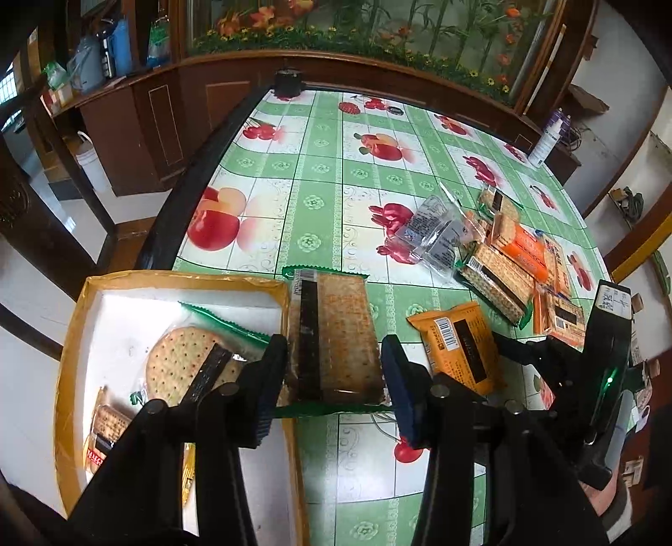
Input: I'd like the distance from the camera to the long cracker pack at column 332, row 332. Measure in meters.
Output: Depth: 0.125 meters.
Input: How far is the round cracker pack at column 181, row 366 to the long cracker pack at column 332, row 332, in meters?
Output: Estimated: 0.110 meters.
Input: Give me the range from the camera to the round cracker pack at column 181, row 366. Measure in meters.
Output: 0.146 meters from the camera.
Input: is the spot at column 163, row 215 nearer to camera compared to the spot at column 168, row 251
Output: nope
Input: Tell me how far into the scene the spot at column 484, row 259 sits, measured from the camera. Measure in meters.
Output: 0.236 meters from the camera.
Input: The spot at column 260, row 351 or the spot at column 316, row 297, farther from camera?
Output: The spot at column 260, row 351 lies farther out.
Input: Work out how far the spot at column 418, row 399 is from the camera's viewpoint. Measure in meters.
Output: Around 0.073 meters.
